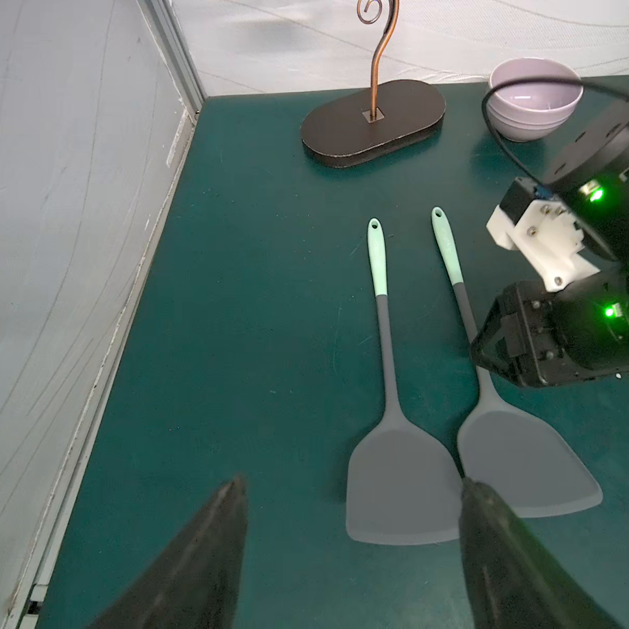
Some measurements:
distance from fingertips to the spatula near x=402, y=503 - 21.3 cm
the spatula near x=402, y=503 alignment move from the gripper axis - right 3.9 cm and down 17.1 cm
